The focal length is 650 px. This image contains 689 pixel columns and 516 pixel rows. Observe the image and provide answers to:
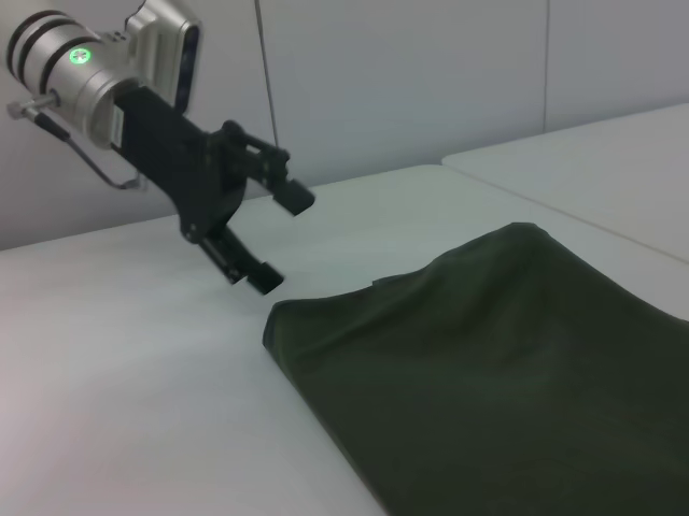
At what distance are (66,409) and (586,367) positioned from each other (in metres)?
0.31

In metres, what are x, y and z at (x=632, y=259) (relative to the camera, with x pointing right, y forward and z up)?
(0.222, 0.518, 0.000)

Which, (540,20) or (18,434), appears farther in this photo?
(540,20)

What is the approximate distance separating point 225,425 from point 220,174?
150 millimetres

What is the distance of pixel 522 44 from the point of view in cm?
84.6

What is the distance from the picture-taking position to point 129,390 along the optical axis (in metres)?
0.41

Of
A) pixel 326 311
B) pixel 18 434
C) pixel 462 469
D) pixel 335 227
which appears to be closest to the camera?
pixel 462 469

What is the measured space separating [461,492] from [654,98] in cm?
83.8

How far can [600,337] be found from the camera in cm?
41.3

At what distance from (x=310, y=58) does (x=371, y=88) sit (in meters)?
0.09

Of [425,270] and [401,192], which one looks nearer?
[425,270]

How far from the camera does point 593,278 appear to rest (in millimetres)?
458

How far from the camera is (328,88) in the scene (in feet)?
2.51

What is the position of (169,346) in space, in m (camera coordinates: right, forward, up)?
(-0.127, 0.460, -0.062)

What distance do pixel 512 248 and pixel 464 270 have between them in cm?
4.3

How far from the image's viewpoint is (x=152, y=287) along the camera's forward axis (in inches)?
21.90

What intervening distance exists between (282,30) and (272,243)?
0.845 feet

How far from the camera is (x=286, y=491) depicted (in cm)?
31.8

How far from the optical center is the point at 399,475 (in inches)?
12.60

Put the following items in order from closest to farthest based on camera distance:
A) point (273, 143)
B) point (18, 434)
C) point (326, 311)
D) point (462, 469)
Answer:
point (462, 469)
point (18, 434)
point (326, 311)
point (273, 143)

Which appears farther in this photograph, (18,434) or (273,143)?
(273,143)

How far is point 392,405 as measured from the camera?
0.37 m

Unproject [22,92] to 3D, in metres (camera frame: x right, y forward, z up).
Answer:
(-0.321, 0.643, 0.162)
